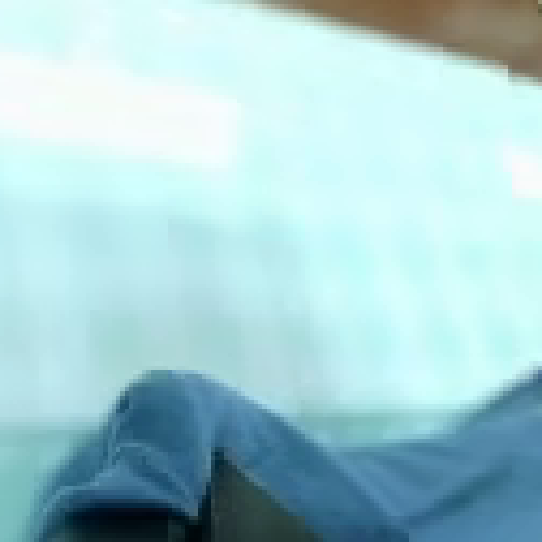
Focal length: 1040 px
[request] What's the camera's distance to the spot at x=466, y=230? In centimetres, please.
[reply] 92.9
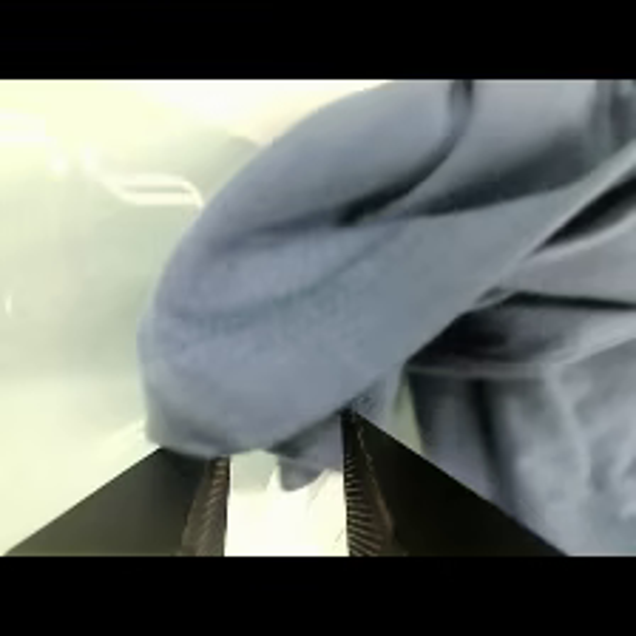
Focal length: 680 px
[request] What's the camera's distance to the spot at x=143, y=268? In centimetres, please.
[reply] 16.4
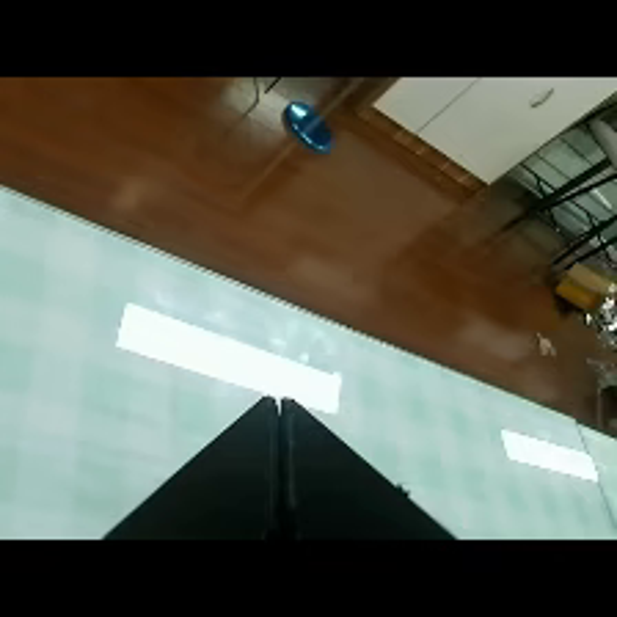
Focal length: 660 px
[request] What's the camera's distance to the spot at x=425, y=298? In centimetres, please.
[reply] 292.2
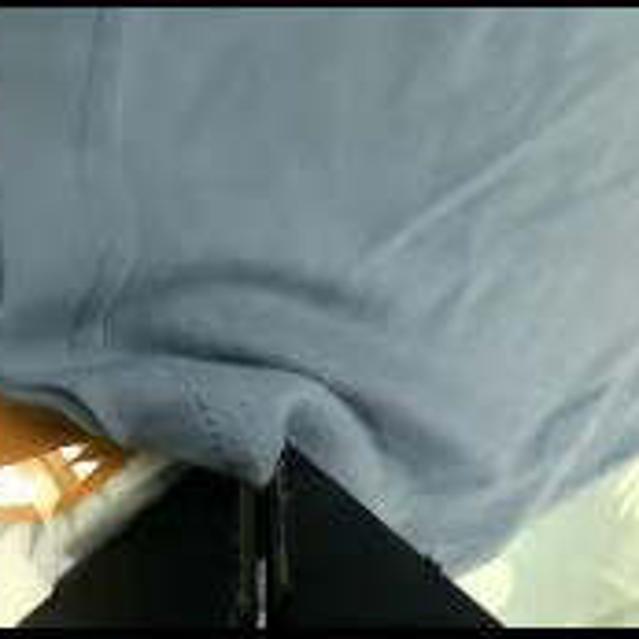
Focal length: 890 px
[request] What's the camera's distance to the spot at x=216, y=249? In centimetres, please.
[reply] 15.6
